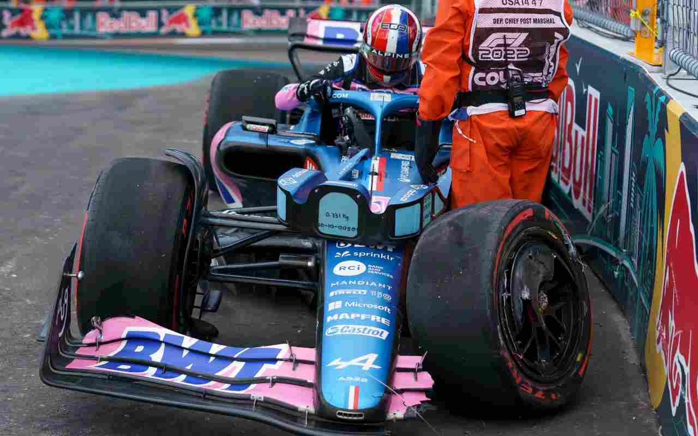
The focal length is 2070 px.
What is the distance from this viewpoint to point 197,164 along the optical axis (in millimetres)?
9867

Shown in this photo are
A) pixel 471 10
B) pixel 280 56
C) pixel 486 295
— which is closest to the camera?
pixel 486 295

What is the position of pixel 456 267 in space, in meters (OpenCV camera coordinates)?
(0.42, 0.19, 8.00)

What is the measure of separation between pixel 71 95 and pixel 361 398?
20.6 meters

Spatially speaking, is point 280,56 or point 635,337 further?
point 280,56

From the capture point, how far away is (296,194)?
923 cm

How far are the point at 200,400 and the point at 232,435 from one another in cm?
66

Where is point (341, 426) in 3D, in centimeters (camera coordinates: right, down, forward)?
(-3, 75, 748)

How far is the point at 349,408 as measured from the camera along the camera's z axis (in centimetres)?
749

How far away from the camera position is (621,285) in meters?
11.3

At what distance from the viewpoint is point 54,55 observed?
3950 centimetres

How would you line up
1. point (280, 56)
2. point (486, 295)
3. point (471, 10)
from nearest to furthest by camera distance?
point (486, 295) < point (471, 10) < point (280, 56)

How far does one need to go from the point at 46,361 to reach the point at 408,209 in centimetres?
180

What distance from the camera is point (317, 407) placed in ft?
24.8

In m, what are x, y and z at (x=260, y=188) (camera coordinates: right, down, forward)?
(-0.53, -0.18, 12.42)

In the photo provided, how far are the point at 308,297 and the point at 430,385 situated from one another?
3.93 metres

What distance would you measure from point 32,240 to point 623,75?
465 cm

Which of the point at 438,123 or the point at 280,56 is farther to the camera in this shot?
the point at 280,56

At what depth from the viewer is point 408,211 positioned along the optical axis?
353 inches

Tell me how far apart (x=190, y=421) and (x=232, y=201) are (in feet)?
14.1

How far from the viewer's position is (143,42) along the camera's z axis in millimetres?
39344

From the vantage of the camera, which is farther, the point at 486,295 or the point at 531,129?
the point at 531,129

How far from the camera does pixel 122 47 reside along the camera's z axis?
1544 inches
